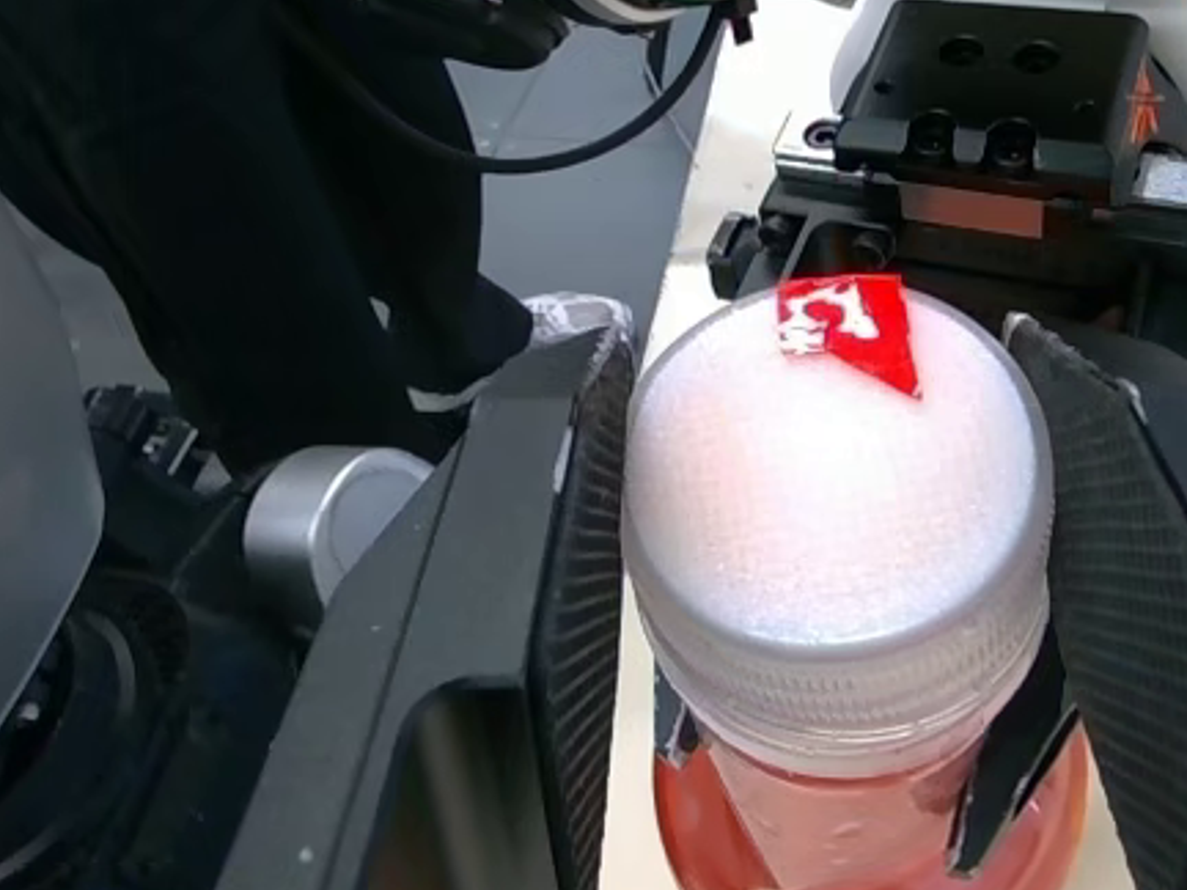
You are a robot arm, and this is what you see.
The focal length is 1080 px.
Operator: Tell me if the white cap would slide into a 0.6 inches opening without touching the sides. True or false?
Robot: False.
